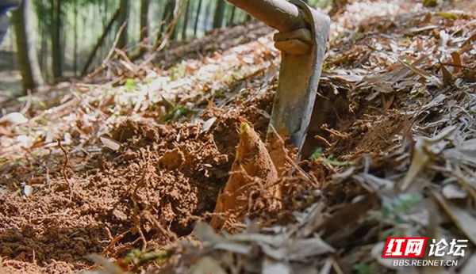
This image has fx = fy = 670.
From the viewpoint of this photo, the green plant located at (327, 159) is 136 centimetres away.
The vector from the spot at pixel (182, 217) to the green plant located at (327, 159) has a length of 49 centimetres.
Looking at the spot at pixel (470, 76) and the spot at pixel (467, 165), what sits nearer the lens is the spot at pixel (467, 165).
